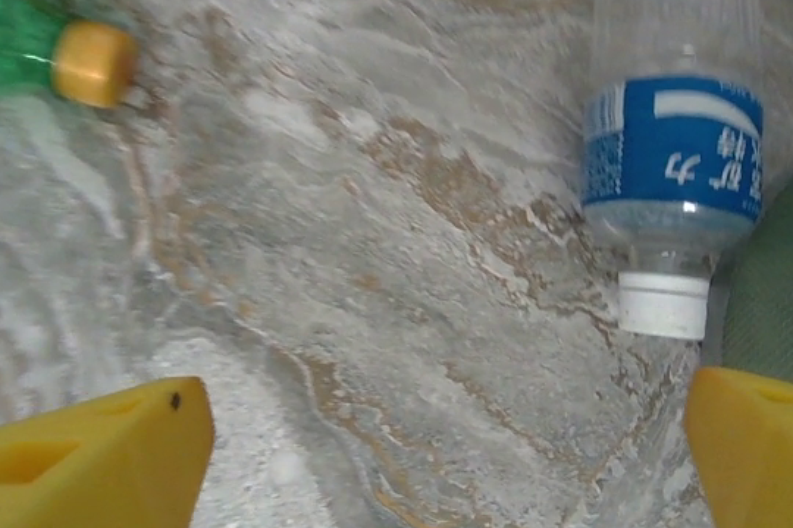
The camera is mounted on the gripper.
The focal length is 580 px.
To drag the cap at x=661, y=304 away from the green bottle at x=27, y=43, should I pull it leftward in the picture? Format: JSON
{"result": "no"}
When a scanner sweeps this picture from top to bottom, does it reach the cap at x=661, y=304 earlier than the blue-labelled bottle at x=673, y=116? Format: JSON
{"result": "no"}
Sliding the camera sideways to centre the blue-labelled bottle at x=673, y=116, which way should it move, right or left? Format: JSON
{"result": "right"}
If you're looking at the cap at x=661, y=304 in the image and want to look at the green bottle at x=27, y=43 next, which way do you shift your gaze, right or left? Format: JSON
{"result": "left"}
